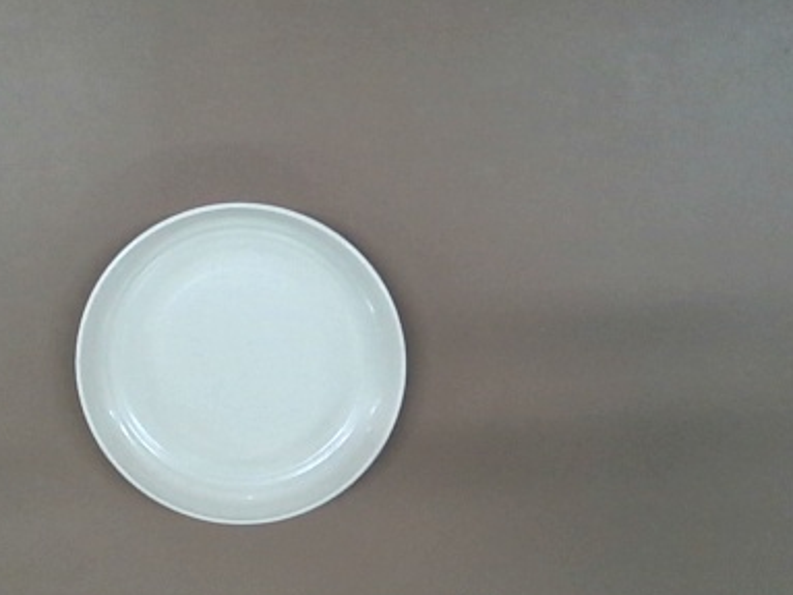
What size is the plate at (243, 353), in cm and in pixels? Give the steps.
Actual span ≈ 19.7 cm
Edges: (77, 363), (404, 363)
Apparent span = 404 − 77 = 327 px
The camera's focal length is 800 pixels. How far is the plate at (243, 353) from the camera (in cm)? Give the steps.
Depth = focal length × actual span ÷ apparent span = 800 × 19.7 ÷ 327 = 48.2 cm
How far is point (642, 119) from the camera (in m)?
0.477
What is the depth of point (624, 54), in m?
0.471
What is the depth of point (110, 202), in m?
0.489
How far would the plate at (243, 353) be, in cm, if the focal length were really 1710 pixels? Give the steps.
Depth = focal length × actual span ÷ apparent span = 1710 × 19.7 ÷ 327 = 103.0 cm
